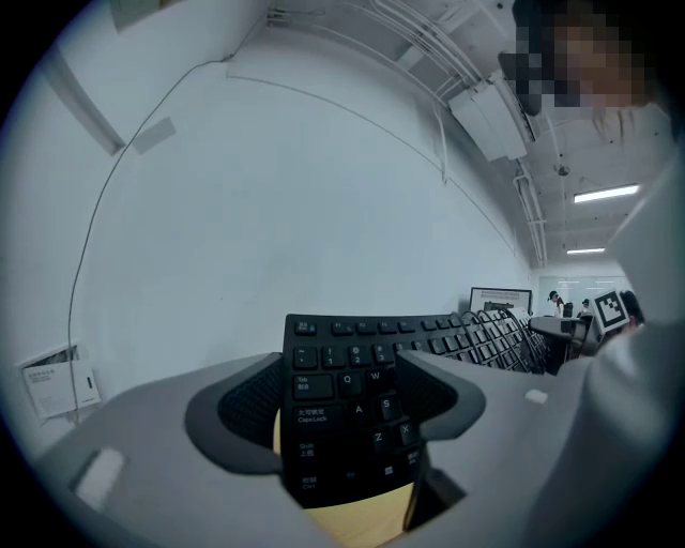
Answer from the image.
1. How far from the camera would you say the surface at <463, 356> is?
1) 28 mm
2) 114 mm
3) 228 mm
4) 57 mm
2) 114 mm
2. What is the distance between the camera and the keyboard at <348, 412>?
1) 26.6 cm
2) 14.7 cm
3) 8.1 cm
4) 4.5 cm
3) 8.1 cm
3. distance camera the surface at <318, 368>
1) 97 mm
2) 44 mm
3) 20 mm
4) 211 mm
1) 97 mm
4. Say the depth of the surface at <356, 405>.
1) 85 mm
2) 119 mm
1) 85 mm
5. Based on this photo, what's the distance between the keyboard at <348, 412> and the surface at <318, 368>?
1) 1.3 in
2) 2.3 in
1) 1.3 in
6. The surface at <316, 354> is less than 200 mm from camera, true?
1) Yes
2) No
1) Yes
